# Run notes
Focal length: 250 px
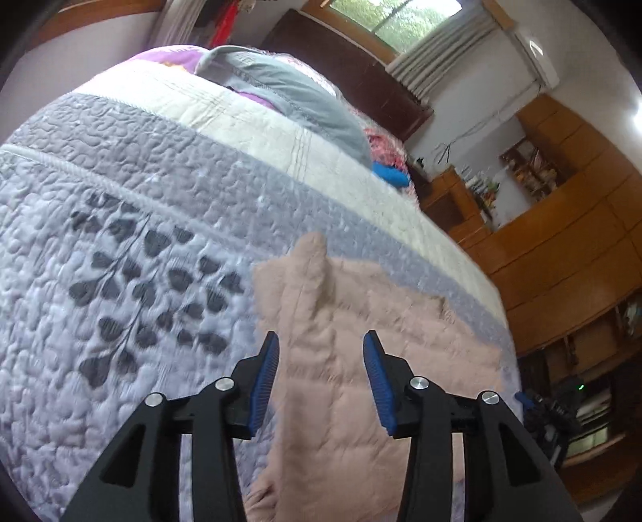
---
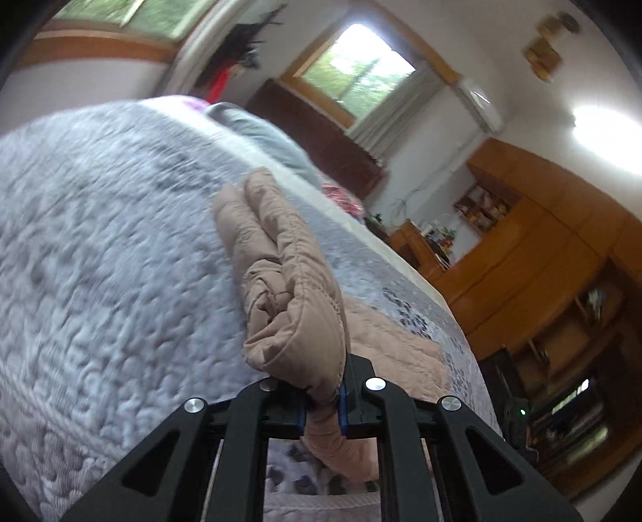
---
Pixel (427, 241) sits 2662 mm from the camera.
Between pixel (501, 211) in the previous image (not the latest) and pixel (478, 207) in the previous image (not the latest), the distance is 676 mm.
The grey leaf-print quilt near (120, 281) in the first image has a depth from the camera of 147 mm.
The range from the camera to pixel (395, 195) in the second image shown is 2890 mm.
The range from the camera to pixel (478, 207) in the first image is 2010 mm.
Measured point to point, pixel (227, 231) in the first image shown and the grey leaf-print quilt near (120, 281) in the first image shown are 115 mm apart.
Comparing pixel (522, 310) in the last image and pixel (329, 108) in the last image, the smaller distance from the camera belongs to pixel (522, 310) in the last image.
